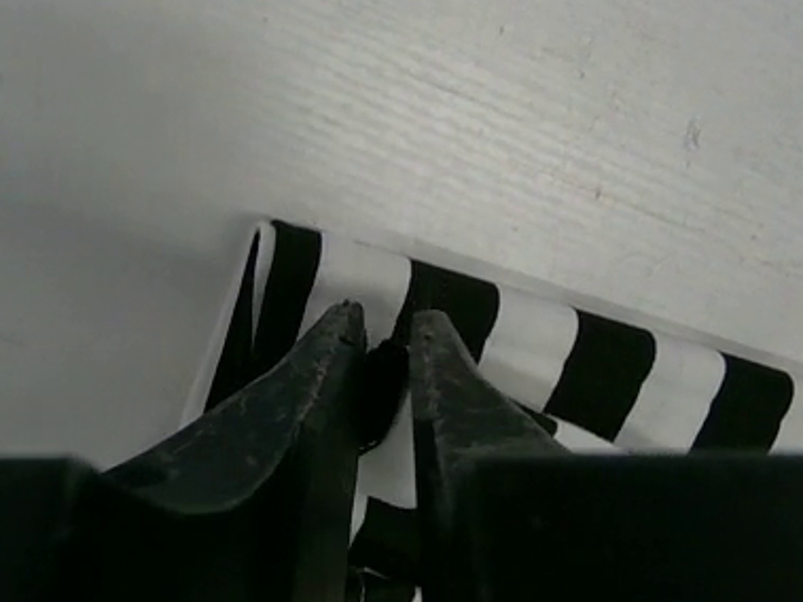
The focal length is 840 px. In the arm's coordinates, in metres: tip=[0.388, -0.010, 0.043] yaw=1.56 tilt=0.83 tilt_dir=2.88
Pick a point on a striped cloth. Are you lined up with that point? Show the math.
Striped cloth: at (609, 384)
Spot straight below the gripper: (362, 307)
Gap right in the picture: about 0.056 m
Gap up in the picture: about -0.020 m
Picture right, in the arm's axes = (cos(yaw), sin(yaw)) = (cos(1.56), sin(1.56)) = (0.011, 1.000)
Picture up, in the arm's axes = (-sin(yaw), cos(yaw)) = (-1.000, 0.011)
Move = gap right * picture right + gap up * picture up = 0.056 * (0.011, 1.000) + (-0.020) * (-1.000, 0.011) = (0.021, 0.056) m
New position = tip + move = (0.388, -0.010) + (0.021, 0.056) = (0.409, 0.046) m
Distance to move = sqrt(0.021^2 + 0.056^2) = 0.060 m
Lined up (within 0.02 m)? 0.060 >= 0.02, so no
